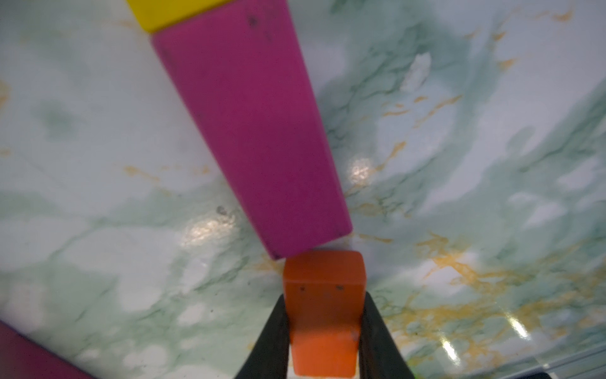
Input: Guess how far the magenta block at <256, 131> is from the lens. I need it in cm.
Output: around 5.2 cm
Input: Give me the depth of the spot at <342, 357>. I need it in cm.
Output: around 9.1 cm
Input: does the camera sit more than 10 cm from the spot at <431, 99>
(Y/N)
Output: N
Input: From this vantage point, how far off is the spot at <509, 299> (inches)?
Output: around 4.9 in
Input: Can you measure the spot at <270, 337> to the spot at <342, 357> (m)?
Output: around 0.042 m
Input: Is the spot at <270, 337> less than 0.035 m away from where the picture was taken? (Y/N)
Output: N
